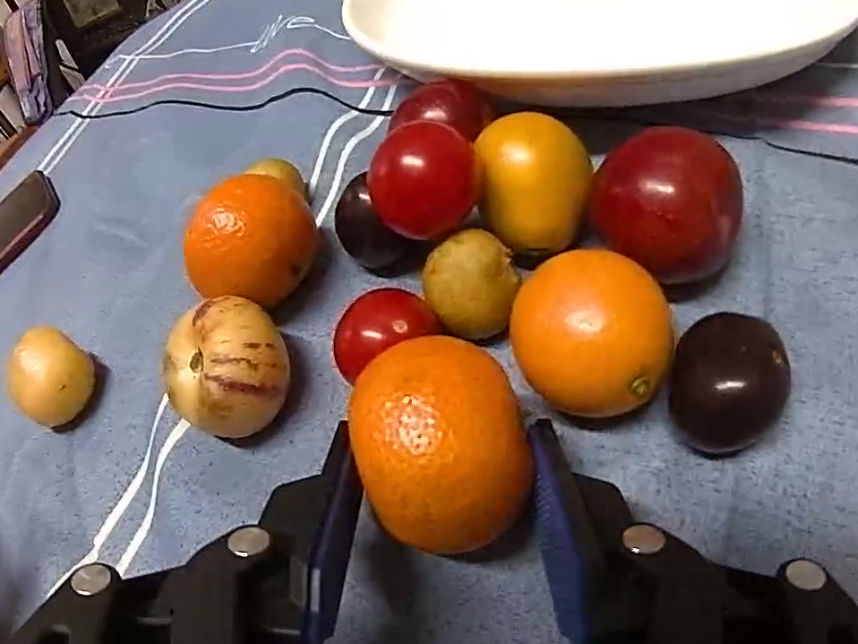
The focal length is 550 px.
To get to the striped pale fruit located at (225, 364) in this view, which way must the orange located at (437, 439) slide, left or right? Left.
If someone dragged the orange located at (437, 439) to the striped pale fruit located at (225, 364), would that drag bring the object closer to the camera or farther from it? Farther.
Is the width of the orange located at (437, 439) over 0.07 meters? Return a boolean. False
